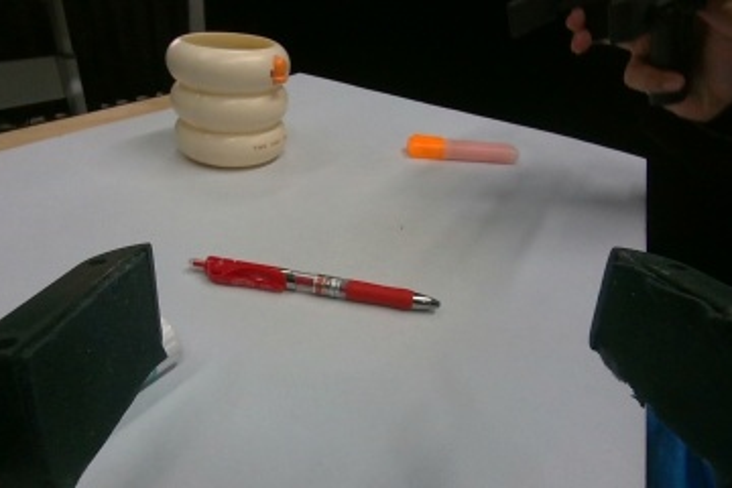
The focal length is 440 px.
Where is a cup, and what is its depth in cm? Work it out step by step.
Location: (230, 66)
Opposite edges: (171, 99), (287, 99)
Span in the image = 287 - 171 = 116 px
Actual span ≈ 9.8 cm
Depth = focal length × actual span / span in the image = 440 × 9.8 / 116 = 37.2 cm
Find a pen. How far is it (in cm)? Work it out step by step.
Location: (230, 271)
Opposite edges: (193, 266), (438, 305)
Span in the image = √((438 - 193)² + (305 - 266)²) = 248 px
Actual span ≈ 15.0 cm
Depth = focal length × actual span / span in the image = 440 × 15.0 / 248 = 26.6 cm
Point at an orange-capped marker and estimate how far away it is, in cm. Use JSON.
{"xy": [428, 147], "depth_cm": 45.3}
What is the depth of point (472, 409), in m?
0.204
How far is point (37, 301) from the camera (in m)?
0.066
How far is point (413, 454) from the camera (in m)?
0.183
